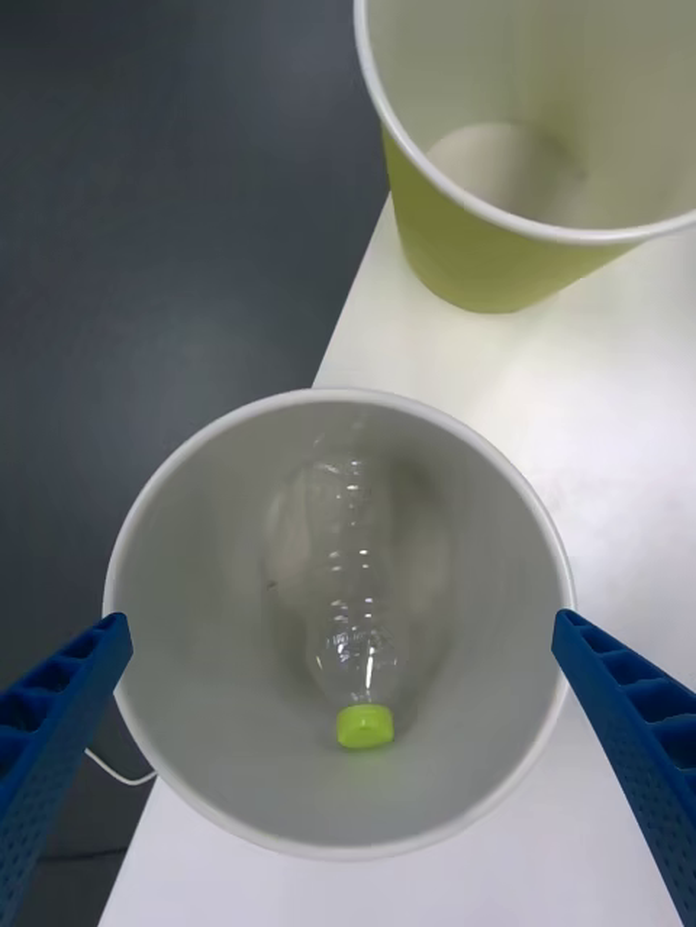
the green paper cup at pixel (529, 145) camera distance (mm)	465
